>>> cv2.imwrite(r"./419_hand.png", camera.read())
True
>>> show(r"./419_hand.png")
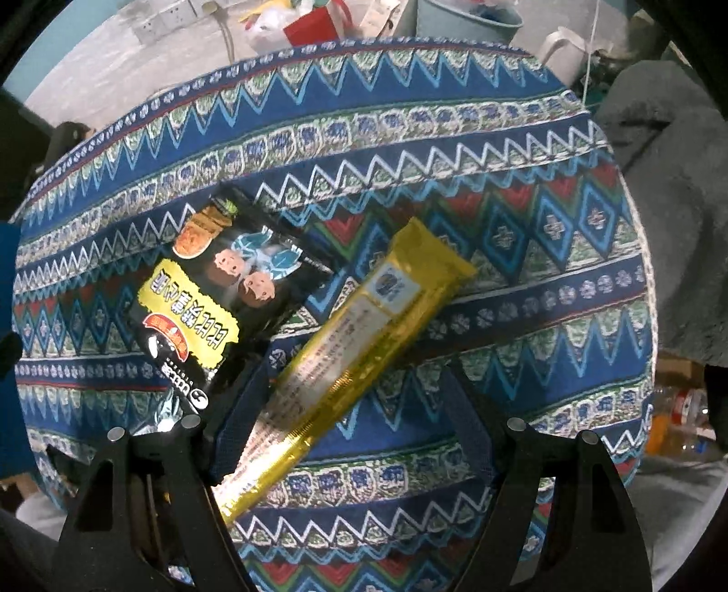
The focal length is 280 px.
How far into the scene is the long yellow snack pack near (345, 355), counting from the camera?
11.3 cm
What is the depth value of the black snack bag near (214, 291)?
12.4 cm
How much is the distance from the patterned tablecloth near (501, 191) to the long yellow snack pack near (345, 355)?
13.0 cm
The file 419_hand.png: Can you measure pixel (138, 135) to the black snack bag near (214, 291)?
16.9 cm
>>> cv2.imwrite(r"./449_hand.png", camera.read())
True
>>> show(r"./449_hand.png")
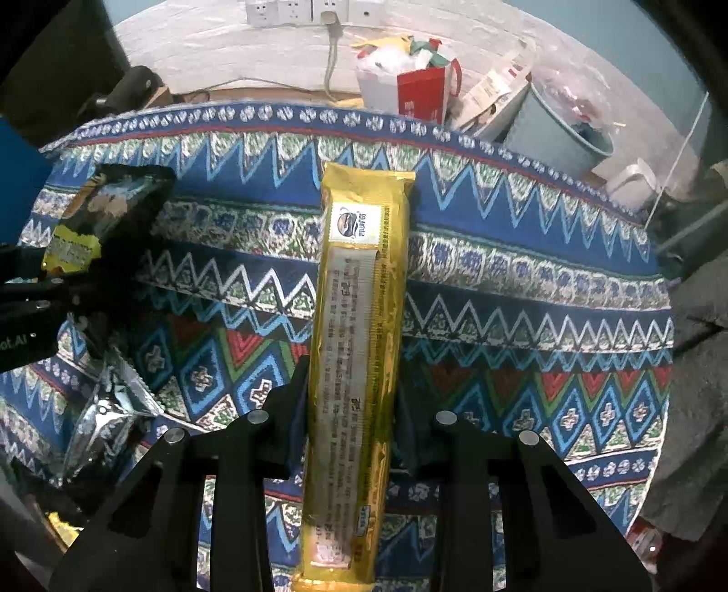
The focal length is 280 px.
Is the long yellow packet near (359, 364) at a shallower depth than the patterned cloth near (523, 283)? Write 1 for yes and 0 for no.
1
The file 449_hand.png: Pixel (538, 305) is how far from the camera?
14.2 cm
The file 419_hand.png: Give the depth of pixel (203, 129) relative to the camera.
15.3 cm
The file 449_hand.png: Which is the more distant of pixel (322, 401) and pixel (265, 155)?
pixel (265, 155)
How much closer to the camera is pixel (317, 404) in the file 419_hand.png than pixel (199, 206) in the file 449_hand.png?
4.0 cm
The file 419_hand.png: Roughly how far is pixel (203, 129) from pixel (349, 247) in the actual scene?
13.8 cm
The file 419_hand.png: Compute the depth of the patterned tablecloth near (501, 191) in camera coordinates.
14.3 cm
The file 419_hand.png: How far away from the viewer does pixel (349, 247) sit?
15.2 cm
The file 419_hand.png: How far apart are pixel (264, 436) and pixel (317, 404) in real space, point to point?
2.9 cm
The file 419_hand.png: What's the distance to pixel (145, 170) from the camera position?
15.7 cm
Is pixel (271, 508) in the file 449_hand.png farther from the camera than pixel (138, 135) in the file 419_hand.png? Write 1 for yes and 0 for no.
0
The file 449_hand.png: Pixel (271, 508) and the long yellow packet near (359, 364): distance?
10.1 cm
